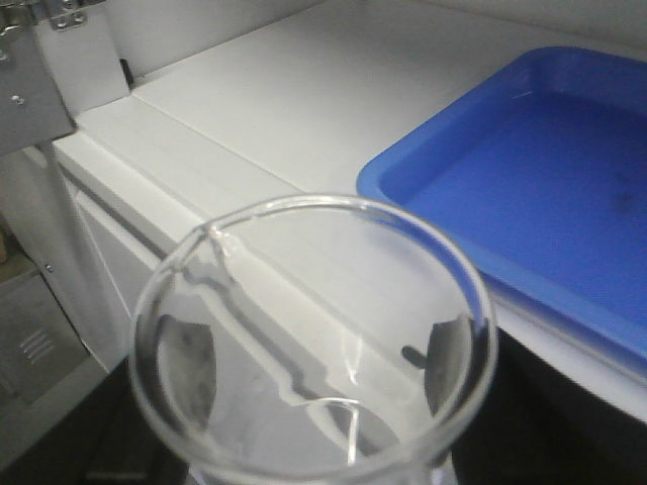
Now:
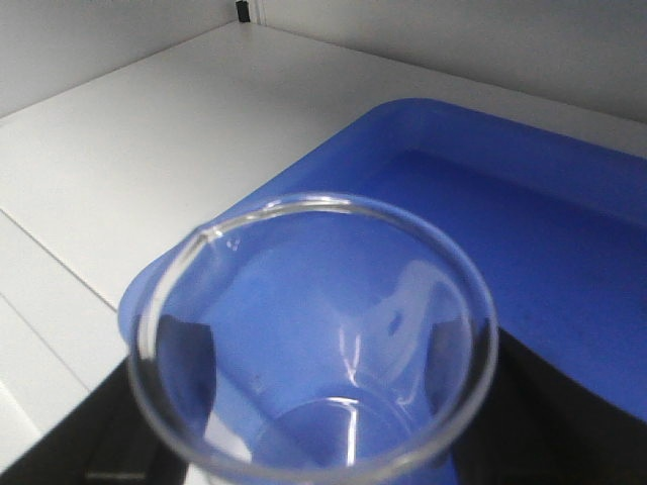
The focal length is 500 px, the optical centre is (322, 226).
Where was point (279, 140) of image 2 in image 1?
[428, 87]
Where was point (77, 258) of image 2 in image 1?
[285, 169]
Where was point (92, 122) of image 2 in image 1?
[257, 71]
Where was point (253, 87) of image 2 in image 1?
[390, 45]
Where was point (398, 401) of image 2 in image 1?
moved
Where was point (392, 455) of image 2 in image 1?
on the gripper
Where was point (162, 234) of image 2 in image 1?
[349, 155]
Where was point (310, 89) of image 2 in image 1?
[444, 47]
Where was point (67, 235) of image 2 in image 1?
[270, 153]
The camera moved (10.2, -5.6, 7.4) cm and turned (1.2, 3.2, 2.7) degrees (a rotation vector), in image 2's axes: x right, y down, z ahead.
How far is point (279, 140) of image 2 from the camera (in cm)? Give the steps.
In image 1: (428, 87)
Lens distortion: small
With the camera's turn undone = (428, 87) rotated by (-1.2, -3.2, -2.7) degrees = (392, 95)
Disparity in x = 392 - 279 = 113 px
Pixels from centre = 392 - 322 = 70 px
Depth = (focal length * move right - pixels from centre * move ahead) / disparity = (500 * 10.2 - 70 * 7.4) / 113 = (5100 - 518) / 113 = 4582 / 113 = 40.5 cm
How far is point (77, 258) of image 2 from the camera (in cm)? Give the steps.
In image 1: (285, 169)
Lens distortion: small
With the camera's turn undone = (285, 169) rotated by (-1.2, -3.2, -2.7) degrees = (254, 182)
Disparity in x = 254 - 77 = 177 px
Pixels from centre = 254 - 322 = -68 px
Depth = (focal length * move right - pixels from centre * move ahead) / disparity = (500 * 10.2 - (-68) * 7.4) / 177 = (5100 - (-503.2)) / 177 = 5603.2 / 177 = 31.7 cm
